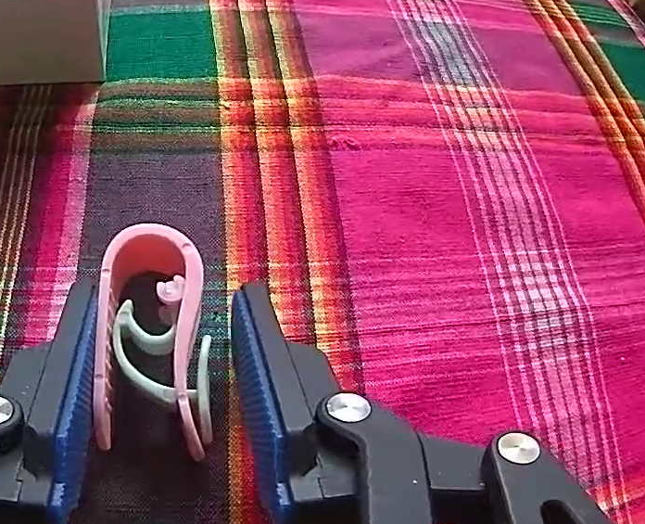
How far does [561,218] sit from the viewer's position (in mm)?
168

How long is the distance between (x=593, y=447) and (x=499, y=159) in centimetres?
9.1

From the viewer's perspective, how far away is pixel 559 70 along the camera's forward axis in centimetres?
20.8

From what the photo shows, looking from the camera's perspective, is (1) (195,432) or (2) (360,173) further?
(2) (360,173)

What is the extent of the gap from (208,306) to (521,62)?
6.04 inches

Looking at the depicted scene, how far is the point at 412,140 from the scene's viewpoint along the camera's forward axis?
0.559 feet

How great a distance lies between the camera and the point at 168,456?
0.371 ft

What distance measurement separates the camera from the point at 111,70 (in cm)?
16.1

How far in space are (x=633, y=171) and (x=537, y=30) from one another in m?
0.075

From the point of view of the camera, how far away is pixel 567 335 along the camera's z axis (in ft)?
0.488

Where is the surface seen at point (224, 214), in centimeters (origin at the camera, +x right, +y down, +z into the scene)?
(-2.5, -1.2, 14.5)

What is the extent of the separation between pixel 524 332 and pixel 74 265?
0.385 ft

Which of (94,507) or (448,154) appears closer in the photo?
(94,507)

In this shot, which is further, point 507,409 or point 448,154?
point 448,154

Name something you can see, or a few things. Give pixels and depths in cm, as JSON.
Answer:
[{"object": "plaid cloth", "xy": [443, 91], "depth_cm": 18.6}]

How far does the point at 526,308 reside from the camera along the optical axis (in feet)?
0.493

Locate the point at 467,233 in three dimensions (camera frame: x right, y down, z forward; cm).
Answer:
(4.2, -0.7, 15.9)

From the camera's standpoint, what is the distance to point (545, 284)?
15.6 cm
